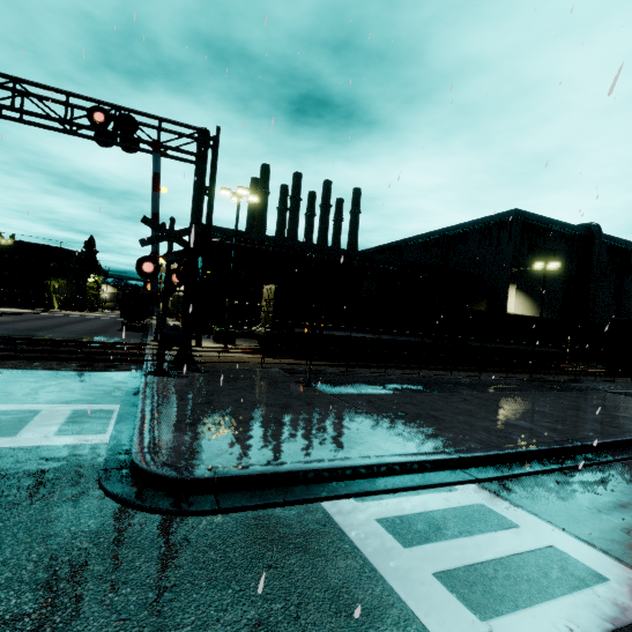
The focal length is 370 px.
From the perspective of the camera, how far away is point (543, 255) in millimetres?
42322

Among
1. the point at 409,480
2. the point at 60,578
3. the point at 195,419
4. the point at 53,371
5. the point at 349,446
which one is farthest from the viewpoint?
the point at 53,371

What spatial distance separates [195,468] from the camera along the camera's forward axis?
5.03 metres

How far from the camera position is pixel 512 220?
3975cm

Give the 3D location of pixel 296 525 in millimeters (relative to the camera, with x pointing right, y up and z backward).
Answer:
(-240, -2527, -4391)

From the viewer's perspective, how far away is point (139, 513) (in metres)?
4.30

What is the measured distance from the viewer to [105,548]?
363cm

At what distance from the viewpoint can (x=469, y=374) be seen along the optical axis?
2081cm

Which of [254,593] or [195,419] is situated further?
[195,419]

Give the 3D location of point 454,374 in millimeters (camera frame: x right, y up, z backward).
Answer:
(7532, -3271, -20244)

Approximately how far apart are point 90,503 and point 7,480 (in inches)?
54.7

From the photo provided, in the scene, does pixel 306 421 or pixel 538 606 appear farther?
pixel 306 421

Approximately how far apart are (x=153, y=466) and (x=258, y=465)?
1440 mm

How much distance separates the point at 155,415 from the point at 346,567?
5.18 meters

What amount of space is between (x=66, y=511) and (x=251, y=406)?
16.1ft

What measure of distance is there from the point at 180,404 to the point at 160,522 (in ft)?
14.7

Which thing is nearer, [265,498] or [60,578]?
[60,578]

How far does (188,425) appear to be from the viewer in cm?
695

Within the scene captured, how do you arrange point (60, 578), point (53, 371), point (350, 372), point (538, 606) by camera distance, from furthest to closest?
point (350, 372) → point (53, 371) → point (538, 606) → point (60, 578)

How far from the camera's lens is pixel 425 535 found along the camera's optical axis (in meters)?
4.45

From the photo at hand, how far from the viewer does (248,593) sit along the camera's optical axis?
323cm

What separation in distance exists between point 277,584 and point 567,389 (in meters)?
22.9

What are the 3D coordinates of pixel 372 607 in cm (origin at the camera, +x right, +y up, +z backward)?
(50, -257, -321)
